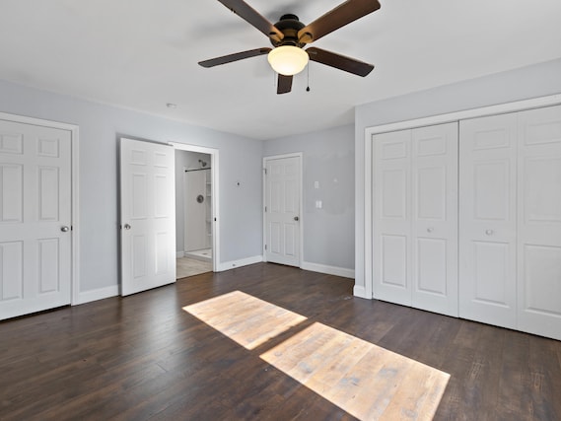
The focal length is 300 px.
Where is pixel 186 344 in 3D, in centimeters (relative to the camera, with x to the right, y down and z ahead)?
(-81, 115, 256)

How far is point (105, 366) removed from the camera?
2222 mm

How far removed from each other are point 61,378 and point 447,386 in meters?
2.64

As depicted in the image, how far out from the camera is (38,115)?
3.23 meters

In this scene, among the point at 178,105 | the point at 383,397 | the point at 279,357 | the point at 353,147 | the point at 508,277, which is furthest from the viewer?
the point at 353,147

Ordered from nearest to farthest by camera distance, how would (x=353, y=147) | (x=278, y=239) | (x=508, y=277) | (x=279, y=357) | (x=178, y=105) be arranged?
1. (x=279, y=357)
2. (x=508, y=277)
3. (x=178, y=105)
4. (x=353, y=147)
5. (x=278, y=239)

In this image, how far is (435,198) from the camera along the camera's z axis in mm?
3294

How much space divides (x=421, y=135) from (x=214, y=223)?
3.45m

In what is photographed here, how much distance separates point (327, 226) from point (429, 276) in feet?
6.57

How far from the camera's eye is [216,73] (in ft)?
9.41

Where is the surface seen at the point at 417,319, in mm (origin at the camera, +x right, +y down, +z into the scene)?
(1422, 1137, 3136)

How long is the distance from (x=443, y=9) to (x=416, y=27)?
8.1 inches

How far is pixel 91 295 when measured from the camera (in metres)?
3.65

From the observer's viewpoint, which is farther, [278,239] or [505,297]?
[278,239]

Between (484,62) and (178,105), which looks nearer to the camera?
(484,62)

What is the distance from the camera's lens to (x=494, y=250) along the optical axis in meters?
2.96

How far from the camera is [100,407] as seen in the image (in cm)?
178

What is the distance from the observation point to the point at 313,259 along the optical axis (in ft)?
17.4

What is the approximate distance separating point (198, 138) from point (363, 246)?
3072 millimetres

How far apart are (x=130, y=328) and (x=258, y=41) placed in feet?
9.26

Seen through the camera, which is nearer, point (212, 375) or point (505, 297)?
point (212, 375)

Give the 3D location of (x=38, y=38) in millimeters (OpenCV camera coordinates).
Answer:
(-1841, -1307, 2253)

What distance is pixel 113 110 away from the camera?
12.6 feet
